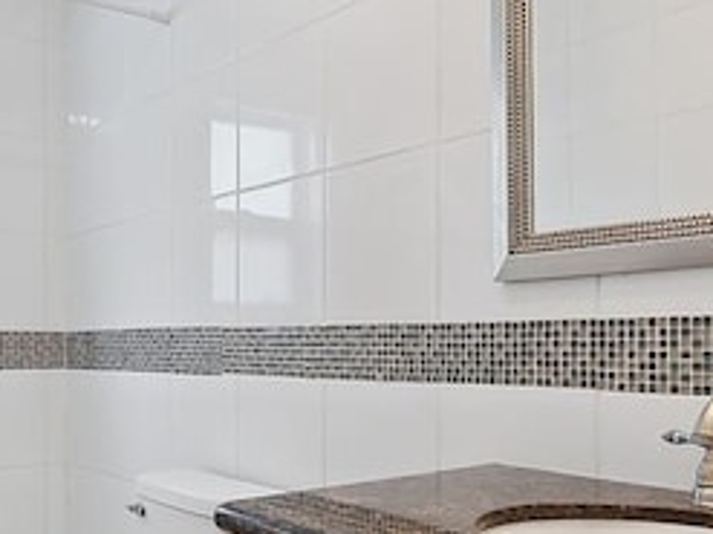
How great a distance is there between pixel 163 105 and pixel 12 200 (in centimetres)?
79

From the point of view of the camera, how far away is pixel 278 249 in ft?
6.58

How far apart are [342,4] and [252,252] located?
61 centimetres

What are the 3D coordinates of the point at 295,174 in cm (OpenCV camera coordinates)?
(-14, -20, 197)

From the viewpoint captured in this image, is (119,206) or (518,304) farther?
(119,206)

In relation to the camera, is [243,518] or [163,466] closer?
[243,518]

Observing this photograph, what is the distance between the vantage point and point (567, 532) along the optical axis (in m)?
1.10

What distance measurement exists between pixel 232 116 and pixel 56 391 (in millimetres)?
1330

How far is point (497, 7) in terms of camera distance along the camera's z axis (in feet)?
4.99

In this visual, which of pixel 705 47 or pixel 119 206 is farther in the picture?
pixel 119 206

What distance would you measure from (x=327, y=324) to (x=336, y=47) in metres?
0.60

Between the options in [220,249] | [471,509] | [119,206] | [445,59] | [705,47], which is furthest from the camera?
[119,206]

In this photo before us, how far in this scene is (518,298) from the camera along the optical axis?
1474mm

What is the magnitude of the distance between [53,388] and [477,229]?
1.96m

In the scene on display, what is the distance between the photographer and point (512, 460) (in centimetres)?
144

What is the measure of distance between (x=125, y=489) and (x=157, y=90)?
1209 millimetres

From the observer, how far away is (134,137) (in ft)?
8.63

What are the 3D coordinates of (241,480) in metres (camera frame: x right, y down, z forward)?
(-0.28, 0.53, 2.03)

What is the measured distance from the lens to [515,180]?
1468 millimetres

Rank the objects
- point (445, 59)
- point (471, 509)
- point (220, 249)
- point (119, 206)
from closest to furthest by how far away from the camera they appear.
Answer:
point (471, 509)
point (445, 59)
point (220, 249)
point (119, 206)

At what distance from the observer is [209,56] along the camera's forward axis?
91.1 inches

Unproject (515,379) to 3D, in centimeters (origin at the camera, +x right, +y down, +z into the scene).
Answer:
(27, 20, 146)

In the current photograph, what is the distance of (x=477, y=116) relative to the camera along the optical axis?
1560 mm
